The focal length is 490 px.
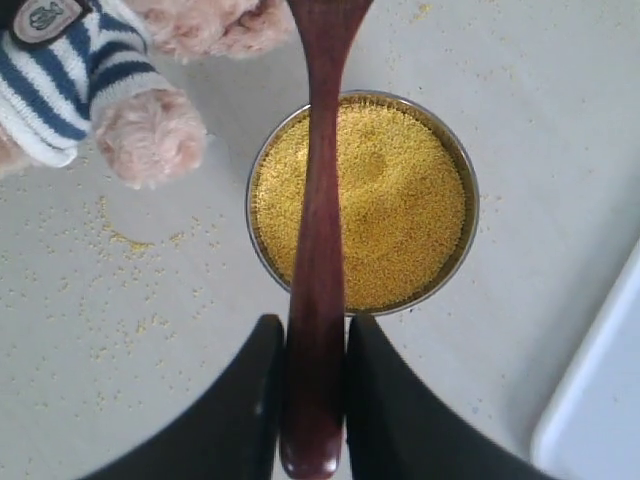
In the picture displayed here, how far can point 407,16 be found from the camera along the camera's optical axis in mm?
391

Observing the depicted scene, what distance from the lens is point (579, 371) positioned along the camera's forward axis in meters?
0.332

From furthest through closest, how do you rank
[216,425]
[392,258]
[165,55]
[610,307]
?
[610,307] → [392,258] → [165,55] → [216,425]

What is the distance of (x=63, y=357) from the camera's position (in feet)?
1.159

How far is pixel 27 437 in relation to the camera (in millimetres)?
344

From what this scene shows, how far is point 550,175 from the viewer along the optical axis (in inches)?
14.34

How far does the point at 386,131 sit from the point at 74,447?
11.87 inches

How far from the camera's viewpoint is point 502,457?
0.213ft

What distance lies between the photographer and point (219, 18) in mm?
264

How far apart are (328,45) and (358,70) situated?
277mm

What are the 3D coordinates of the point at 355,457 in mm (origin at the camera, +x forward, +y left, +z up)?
(97, -7, -47)

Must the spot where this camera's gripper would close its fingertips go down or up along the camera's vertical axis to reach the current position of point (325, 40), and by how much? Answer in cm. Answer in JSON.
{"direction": "up", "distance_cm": 7.5}

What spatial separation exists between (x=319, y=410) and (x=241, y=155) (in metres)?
0.295

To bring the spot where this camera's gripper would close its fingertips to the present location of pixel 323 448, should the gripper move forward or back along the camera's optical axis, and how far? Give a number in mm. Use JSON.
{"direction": "back", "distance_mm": 22}

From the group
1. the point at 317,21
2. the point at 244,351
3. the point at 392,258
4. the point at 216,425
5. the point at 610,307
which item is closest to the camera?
the point at 216,425

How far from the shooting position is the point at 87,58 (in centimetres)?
23.4

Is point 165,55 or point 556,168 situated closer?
point 165,55

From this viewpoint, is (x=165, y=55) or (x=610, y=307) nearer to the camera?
(x=165, y=55)

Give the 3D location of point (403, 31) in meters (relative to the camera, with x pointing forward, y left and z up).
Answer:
(0.389, -0.067, 0.147)

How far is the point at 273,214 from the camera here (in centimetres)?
31.6

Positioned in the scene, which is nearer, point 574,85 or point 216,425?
point 216,425

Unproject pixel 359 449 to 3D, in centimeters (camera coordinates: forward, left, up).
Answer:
(9.1, -0.8, -4.2)

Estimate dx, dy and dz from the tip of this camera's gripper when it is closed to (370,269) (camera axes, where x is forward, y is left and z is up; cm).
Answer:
(19.3, -3.4, 0.0)

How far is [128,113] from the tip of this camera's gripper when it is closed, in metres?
0.157

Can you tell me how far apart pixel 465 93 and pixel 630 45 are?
13.2 centimetres

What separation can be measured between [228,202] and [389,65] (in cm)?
16.3

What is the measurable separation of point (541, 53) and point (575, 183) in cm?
10.4
